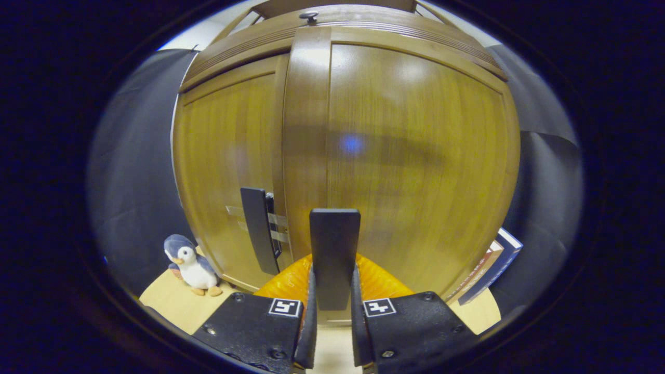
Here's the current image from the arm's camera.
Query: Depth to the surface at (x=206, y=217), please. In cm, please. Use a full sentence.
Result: Along the camera's viewing axis, the surface at (x=206, y=217) is 22.3 centimetres out.
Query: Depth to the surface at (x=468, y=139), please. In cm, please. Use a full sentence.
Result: Along the camera's viewing axis, the surface at (x=468, y=139) is 12.2 centimetres out.
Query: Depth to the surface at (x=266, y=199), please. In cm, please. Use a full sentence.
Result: Along the camera's viewing axis, the surface at (x=266, y=199) is 14.7 centimetres out.
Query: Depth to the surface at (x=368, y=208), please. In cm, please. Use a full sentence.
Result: Along the camera's viewing axis, the surface at (x=368, y=208) is 16.1 centimetres out.
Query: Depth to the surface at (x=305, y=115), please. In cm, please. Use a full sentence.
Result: Along the camera's viewing axis, the surface at (x=305, y=115) is 13.6 centimetres out.
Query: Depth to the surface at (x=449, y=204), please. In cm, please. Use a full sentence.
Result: Along the camera's viewing axis, the surface at (x=449, y=204) is 14.9 centimetres out.
